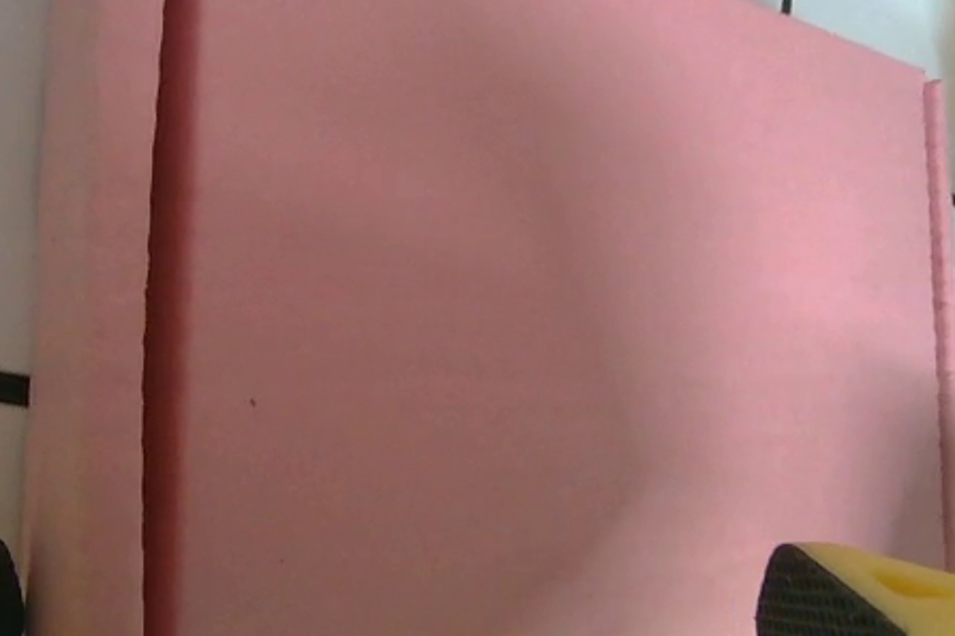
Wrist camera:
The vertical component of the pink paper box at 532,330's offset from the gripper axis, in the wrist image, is 2.1 cm up.
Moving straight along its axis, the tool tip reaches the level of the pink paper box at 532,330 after 1.8 cm.
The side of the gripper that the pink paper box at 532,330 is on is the right.
